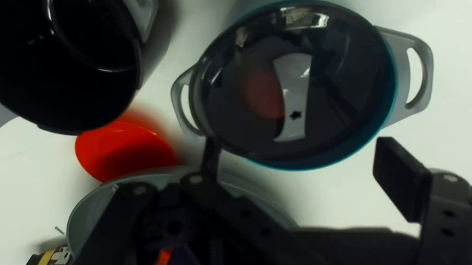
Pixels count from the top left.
**Could you estimate how far the black pot seen at [56, 16] is from the camera, in cm?**
The camera is 26.4 centimetres from the black pot seen at [56, 16].

**Please work out how wide the lid seen at [293, 86] is. (Unit: cm)**
Approximately 11.4 centimetres.

**Tell me the distance from the viewpoint to the lid seen at [293, 86]. (Unit: cm)**
Estimated at 18.5 centimetres.

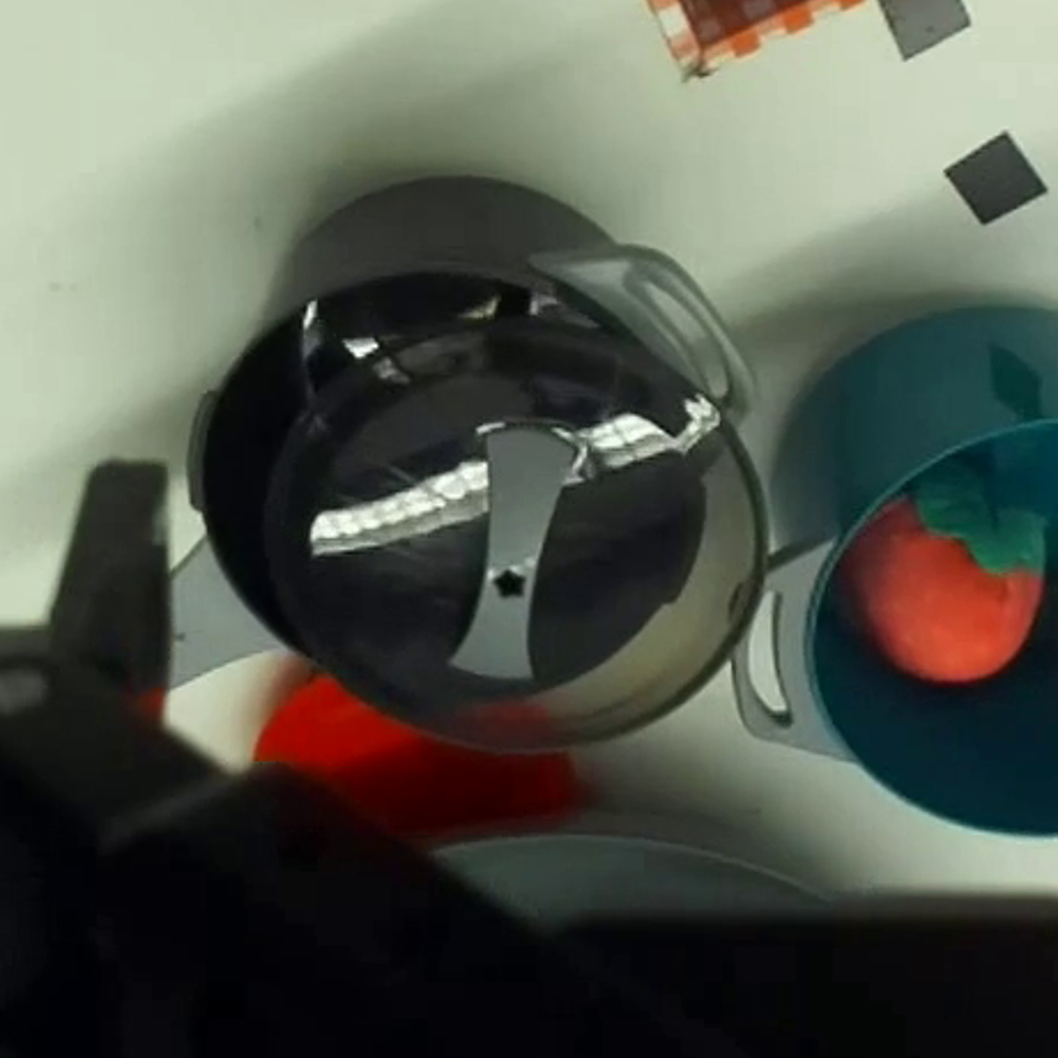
**Could you estimate how far the blue pot seen at [1010, 389] is from the camera, in cm?**
The camera is 39.1 centimetres from the blue pot seen at [1010, 389].

**Tell me the distance from the viewpoint to the lid seen at [511, 523]. (Unit: cm)**
Estimated at 37.2 centimetres.

